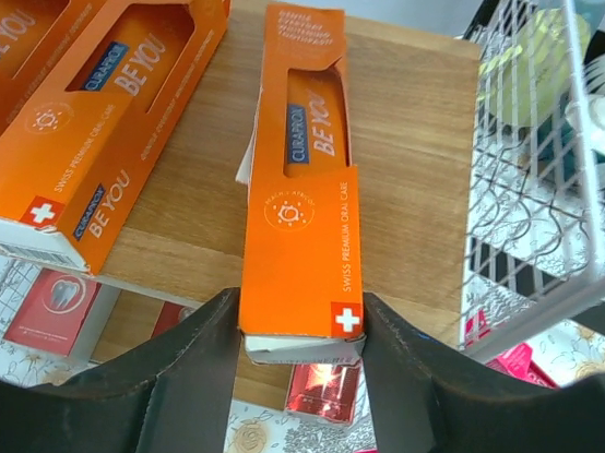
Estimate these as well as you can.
1. Robot, is the orange toothpaste box located at (300, 316) under 0.96 centimetres from your finger tips?
No
